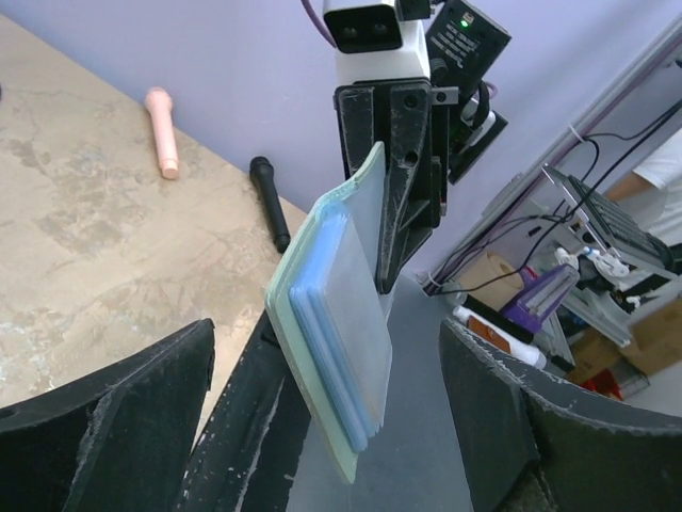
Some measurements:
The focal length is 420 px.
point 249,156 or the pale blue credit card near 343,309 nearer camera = the pale blue credit card near 343,309
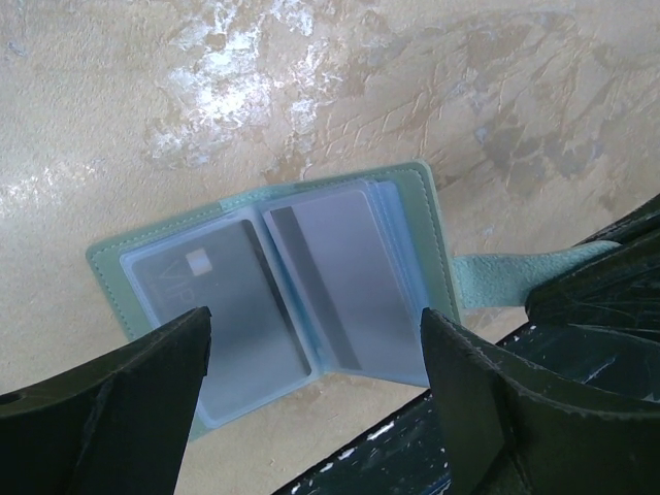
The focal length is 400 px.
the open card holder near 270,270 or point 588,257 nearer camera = point 588,257
